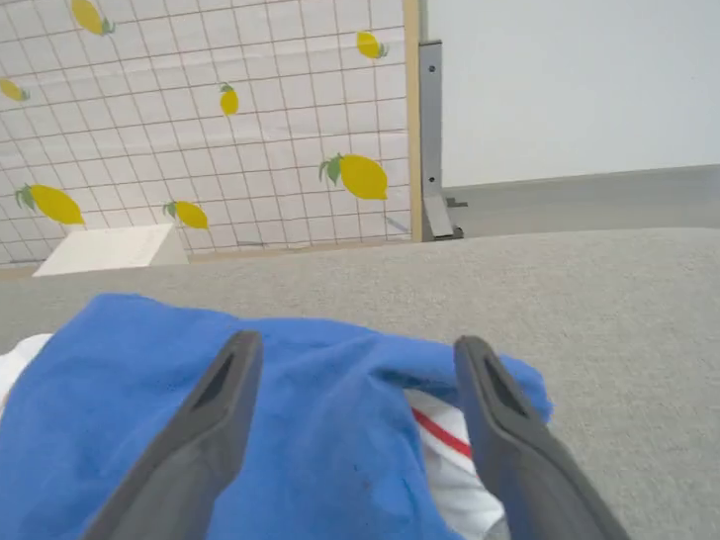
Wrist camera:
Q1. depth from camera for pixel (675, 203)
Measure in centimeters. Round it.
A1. 109 centimeters.

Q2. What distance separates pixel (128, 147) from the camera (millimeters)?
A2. 858 millimeters.

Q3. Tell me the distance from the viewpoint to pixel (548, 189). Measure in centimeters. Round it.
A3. 111 centimeters.

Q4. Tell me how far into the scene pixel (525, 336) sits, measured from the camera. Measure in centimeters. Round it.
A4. 31 centimeters.

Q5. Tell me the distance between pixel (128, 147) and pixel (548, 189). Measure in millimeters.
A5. 868 millimeters.

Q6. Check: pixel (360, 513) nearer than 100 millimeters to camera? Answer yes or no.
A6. No.

